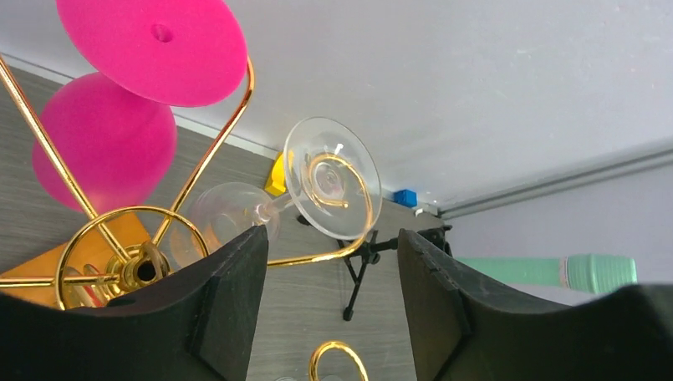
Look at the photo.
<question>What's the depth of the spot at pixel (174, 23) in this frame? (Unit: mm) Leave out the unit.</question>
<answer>159</answer>
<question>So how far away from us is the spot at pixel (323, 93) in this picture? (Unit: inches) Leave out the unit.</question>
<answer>19.2</answer>
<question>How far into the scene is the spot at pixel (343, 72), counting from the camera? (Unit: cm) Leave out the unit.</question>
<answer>45.2</answer>
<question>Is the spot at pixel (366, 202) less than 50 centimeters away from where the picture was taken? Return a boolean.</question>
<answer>true</answer>
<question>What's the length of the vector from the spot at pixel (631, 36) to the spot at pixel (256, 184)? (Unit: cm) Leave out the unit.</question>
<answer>51.2</answer>
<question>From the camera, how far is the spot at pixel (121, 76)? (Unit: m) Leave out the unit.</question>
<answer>0.140</answer>
